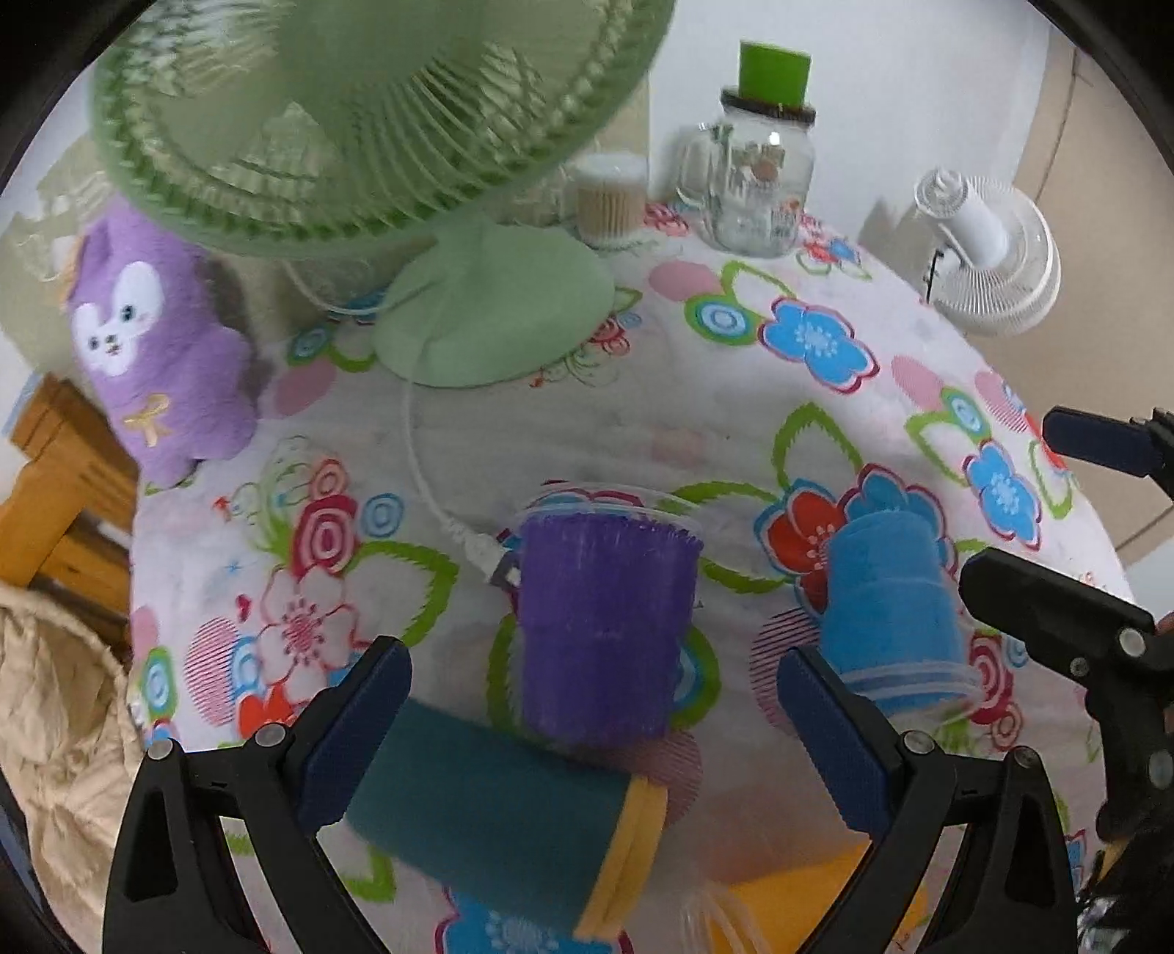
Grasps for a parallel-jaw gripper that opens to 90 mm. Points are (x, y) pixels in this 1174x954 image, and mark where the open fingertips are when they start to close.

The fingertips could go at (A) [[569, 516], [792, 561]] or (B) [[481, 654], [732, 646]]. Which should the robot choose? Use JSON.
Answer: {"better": "B", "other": "slips"}

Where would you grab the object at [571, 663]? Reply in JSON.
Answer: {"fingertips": [[491, 597], [718, 624]]}

